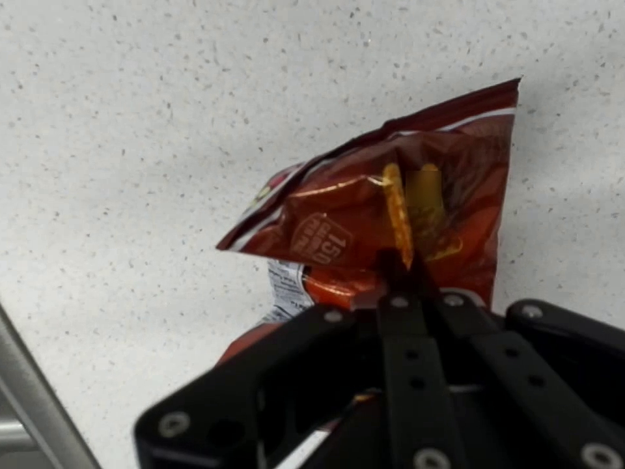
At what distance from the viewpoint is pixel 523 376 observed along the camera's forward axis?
0.291 ft

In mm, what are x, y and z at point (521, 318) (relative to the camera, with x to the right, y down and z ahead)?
(51, 20, 115)

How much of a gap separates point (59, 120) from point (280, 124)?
122 mm

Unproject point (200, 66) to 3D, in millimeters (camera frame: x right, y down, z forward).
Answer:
(-57, -85, 239)

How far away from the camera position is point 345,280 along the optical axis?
16.8cm

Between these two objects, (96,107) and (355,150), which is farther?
(96,107)

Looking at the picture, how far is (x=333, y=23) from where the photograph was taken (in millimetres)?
223

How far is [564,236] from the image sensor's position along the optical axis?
0.876ft

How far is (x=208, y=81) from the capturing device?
24.2 cm

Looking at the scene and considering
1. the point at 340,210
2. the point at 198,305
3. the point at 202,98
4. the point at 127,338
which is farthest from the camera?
the point at 127,338

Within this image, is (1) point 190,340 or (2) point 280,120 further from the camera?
(1) point 190,340

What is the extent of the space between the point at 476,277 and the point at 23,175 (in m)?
0.26

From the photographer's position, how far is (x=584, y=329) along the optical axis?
109mm

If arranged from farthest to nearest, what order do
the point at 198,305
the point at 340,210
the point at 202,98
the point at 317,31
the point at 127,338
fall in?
the point at 127,338 > the point at 198,305 > the point at 202,98 > the point at 317,31 > the point at 340,210

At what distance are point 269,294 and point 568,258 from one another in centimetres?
17.9

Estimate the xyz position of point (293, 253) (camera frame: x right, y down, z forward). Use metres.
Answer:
(-0.007, 0.007, 0.165)

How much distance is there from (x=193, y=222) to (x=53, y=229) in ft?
0.30

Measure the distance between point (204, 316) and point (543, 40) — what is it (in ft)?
0.83

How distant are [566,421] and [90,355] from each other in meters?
0.34

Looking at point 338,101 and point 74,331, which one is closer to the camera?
point 338,101

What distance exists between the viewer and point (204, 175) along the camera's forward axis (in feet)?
0.88

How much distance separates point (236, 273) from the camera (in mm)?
299

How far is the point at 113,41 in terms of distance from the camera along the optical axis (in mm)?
237
